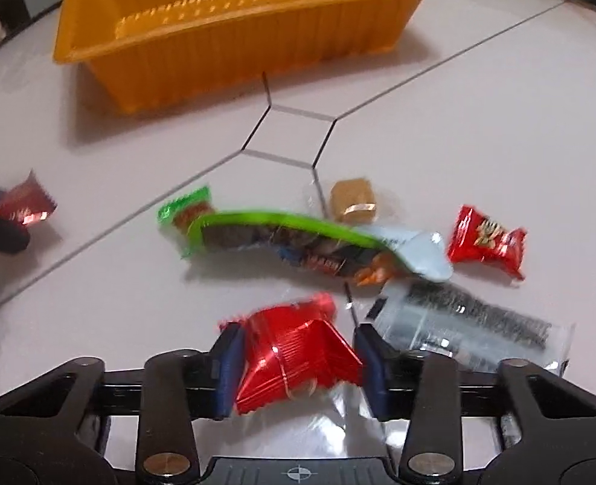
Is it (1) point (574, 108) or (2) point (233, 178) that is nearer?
(2) point (233, 178)

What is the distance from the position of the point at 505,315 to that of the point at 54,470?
0.563 feet

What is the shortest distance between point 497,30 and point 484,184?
0.691 feet

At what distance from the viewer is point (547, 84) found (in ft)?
1.01

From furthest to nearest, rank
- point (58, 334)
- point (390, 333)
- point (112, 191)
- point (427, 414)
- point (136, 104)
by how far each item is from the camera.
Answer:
1. point (136, 104)
2. point (112, 191)
3. point (58, 334)
4. point (390, 333)
5. point (427, 414)

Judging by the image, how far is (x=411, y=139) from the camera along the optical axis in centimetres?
26.7

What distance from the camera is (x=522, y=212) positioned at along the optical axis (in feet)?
0.76

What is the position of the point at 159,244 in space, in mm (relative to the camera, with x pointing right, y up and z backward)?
(-72, -1, -226)

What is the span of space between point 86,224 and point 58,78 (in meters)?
0.18

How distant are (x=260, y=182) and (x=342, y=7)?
0.13 m

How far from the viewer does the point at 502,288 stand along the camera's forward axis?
0.676ft

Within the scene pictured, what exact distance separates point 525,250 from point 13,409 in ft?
0.76

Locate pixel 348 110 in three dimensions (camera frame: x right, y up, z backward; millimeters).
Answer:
(33, 85, -284)

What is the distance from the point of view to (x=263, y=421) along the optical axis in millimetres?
174

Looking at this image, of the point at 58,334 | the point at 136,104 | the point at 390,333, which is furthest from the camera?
the point at 136,104

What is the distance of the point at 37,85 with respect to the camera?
0.32 metres

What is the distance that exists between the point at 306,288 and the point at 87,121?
20.2cm

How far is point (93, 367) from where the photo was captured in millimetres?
87

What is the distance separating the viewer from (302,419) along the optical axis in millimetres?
174

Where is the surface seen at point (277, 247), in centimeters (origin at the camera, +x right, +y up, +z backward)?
(-0.9, -0.2, -19.5)

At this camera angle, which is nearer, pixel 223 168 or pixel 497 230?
pixel 497 230

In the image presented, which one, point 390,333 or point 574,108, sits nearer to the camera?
point 390,333

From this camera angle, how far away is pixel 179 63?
10.50 inches
